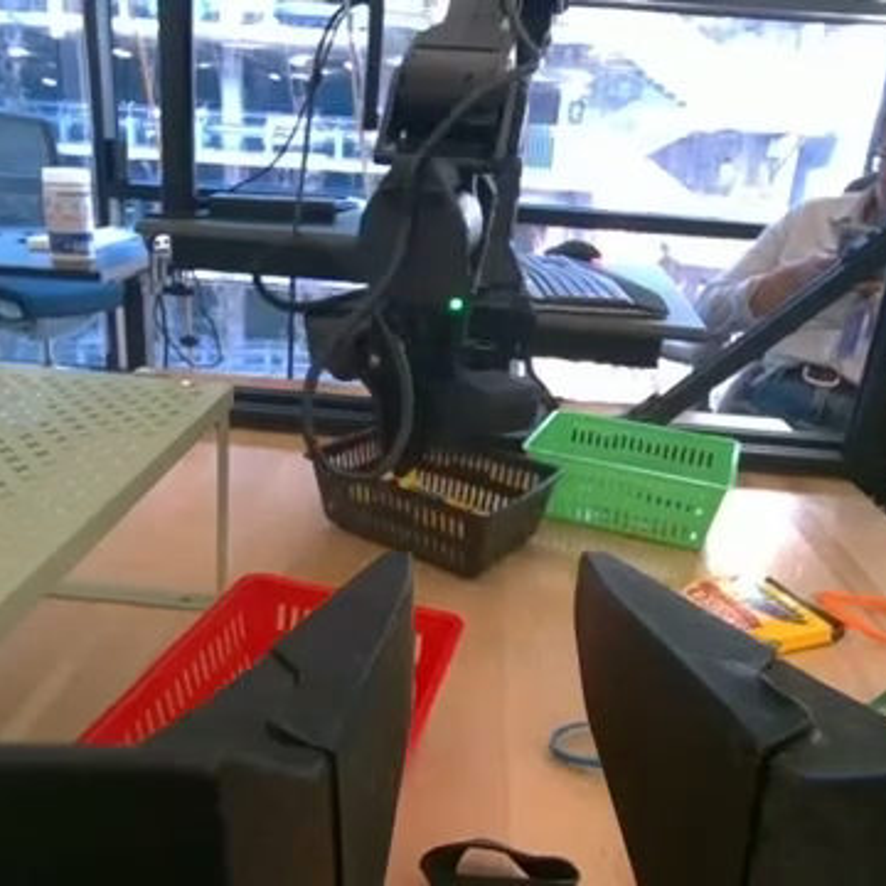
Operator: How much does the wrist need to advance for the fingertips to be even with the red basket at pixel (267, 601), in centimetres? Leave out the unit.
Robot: 24.8
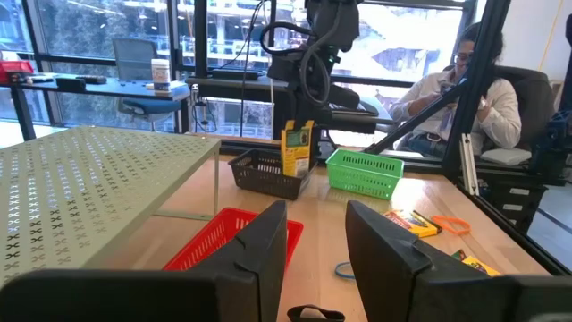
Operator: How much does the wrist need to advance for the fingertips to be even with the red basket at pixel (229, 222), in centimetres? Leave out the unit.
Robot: 24.6
